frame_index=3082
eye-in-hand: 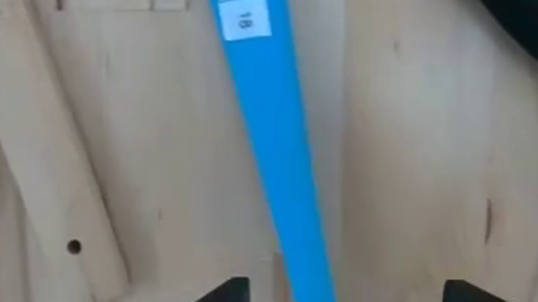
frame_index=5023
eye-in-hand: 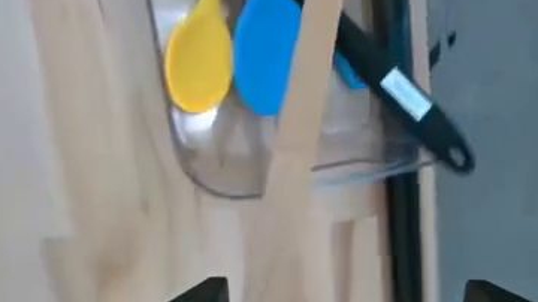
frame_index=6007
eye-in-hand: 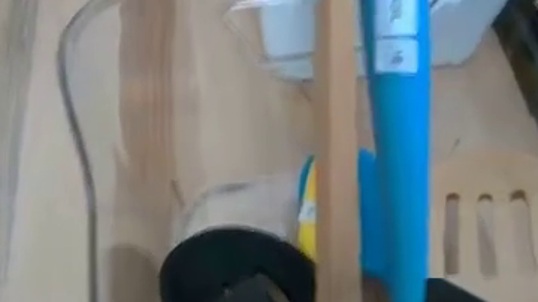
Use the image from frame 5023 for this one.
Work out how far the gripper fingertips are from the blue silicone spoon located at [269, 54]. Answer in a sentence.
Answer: I estimate 23.5cm.
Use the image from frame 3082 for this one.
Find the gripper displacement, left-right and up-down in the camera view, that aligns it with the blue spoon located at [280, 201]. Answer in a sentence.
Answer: Move 1.7cm to the left and 1.3cm up.
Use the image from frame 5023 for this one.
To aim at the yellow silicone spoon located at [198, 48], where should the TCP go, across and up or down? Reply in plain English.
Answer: 7.6cm to the left and 4.6cm up to line up with the yellow silicone spoon located at [198, 48].
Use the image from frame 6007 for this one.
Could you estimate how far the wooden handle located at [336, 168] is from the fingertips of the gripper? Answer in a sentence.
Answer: The wooden handle located at [336, 168] is 3.4cm away.
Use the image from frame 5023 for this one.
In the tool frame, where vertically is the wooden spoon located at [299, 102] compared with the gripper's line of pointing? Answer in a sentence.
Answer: Move 2.3cm up.
